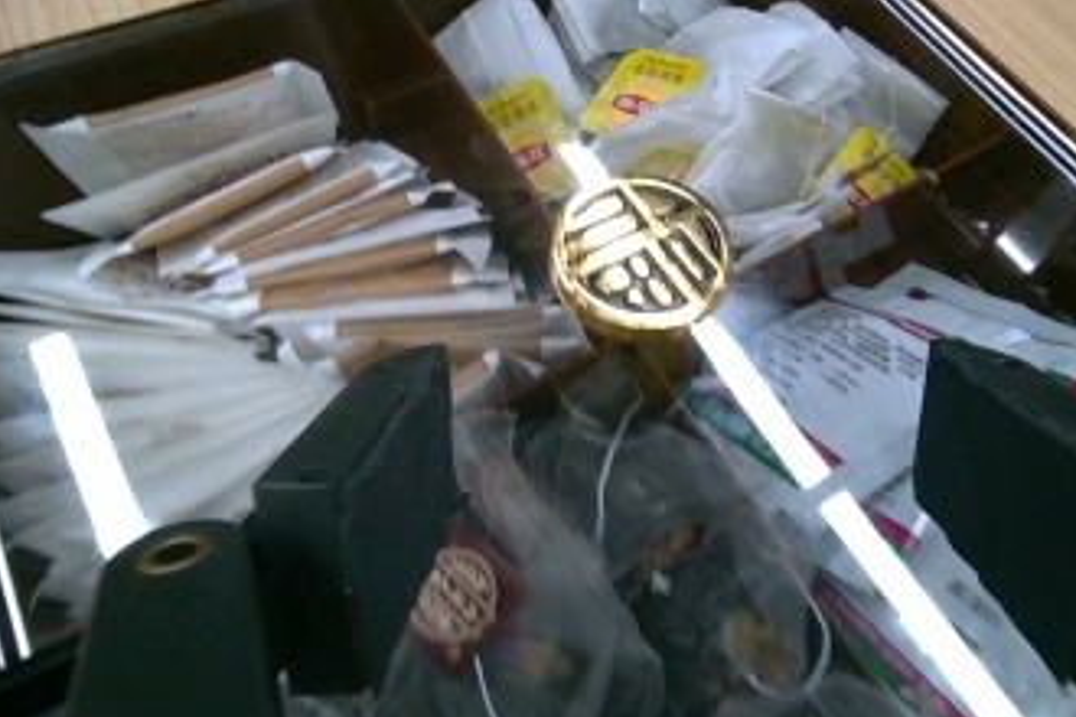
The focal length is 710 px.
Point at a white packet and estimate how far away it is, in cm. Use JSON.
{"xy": [105, 148], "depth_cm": 17.1}
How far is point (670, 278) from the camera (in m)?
0.123
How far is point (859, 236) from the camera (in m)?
0.187
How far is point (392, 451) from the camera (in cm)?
7.6
